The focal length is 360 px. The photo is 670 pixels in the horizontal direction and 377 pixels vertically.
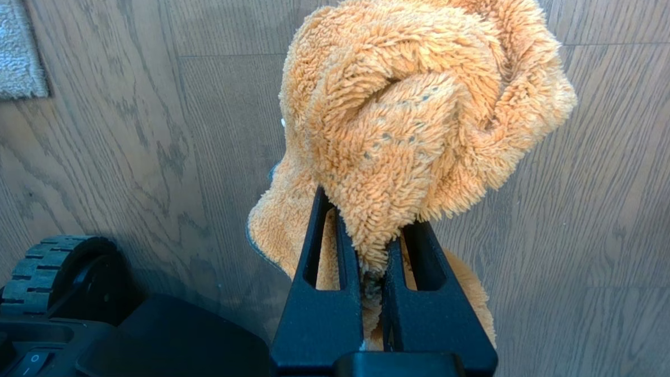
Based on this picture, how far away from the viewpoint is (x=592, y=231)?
45.9 cm

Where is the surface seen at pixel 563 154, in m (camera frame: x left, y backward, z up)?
(-0.271, -0.426, 0.040)

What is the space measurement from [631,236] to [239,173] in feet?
1.654

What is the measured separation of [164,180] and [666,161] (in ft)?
1.971

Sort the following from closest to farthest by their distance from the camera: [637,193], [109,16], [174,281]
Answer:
[109,16]
[637,193]
[174,281]

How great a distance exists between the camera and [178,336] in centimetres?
44.1

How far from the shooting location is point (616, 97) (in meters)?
0.396

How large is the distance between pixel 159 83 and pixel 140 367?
0.294 meters

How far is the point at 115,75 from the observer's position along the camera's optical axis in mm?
393

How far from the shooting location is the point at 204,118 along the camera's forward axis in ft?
1.351

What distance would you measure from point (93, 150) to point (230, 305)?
27.7cm

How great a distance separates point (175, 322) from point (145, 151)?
0.221m

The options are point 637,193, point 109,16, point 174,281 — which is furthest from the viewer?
point 174,281

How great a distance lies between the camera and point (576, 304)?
0.508m

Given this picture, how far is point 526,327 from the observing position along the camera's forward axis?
0.529m

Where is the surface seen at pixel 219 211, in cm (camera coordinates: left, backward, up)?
(15.0, -46.3, -2.8)

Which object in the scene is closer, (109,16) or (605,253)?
(109,16)

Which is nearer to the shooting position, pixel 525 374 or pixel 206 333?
pixel 206 333

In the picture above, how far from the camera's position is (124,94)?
1.319 ft

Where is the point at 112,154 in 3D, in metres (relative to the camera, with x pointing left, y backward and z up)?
(0.271, -0.433, 0.041)

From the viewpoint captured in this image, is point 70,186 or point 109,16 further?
point 70,186

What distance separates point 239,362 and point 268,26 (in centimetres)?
41.6

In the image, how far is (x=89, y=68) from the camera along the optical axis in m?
0.390
